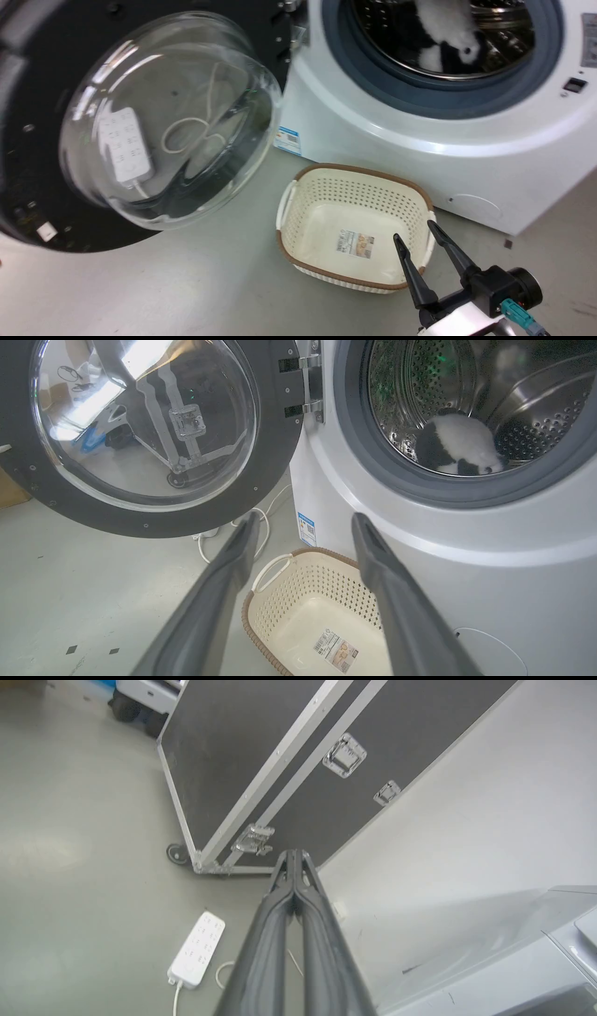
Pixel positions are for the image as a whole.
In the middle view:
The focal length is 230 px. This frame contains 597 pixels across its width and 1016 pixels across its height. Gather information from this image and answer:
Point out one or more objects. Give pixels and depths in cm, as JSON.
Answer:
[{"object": "drum", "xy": [542, 409], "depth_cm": 46.1}, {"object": "black-and-white plush toy", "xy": [457, 443], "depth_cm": 46.7}]

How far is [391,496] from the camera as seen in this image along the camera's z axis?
1.337 feet

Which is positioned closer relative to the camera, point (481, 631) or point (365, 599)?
point (481, 631)

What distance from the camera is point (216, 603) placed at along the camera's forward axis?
0.221 feet

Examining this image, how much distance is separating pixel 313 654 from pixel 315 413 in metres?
0.497

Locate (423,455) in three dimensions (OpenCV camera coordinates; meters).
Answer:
(0.282, -0.119, 0.517)

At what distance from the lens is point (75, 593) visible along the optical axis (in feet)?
2.238

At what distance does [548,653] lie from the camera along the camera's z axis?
28.8 centimetres

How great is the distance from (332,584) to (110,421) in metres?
0.513

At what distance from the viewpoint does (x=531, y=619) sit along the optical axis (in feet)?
0.954

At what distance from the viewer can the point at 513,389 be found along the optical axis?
18.86 inches

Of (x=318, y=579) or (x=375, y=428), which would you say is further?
(x=318, y=579)

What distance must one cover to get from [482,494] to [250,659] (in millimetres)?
530

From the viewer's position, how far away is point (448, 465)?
0.479m

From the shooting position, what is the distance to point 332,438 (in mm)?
458

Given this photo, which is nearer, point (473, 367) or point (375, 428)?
point (375, 428)

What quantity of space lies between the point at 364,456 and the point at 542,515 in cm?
25.5

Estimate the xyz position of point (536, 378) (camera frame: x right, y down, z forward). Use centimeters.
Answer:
(49.4, -26.8, 44.4)
